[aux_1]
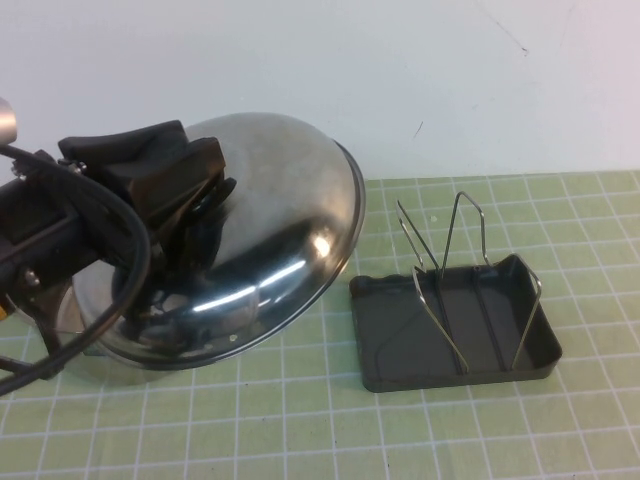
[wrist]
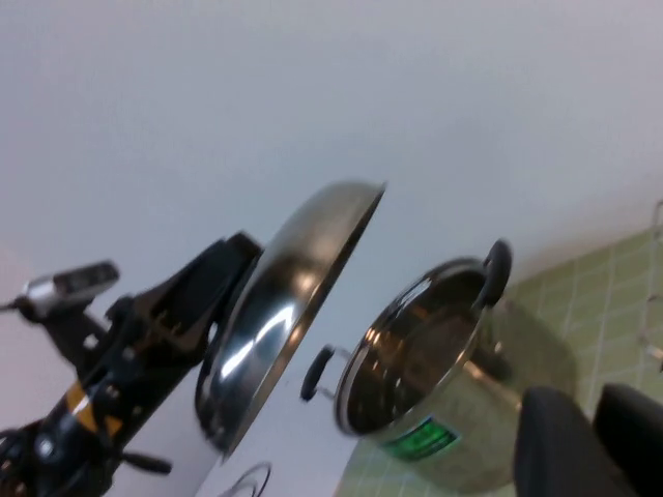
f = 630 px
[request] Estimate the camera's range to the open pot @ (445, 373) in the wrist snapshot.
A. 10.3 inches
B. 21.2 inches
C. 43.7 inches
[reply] B
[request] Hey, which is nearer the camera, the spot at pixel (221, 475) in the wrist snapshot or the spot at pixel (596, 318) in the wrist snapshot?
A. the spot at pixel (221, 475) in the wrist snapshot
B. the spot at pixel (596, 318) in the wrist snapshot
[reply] B
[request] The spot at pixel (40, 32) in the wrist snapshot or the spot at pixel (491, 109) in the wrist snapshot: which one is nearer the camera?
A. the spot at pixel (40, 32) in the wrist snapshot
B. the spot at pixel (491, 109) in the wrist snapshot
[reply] B
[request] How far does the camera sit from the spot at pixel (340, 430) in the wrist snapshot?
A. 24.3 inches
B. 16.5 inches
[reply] A
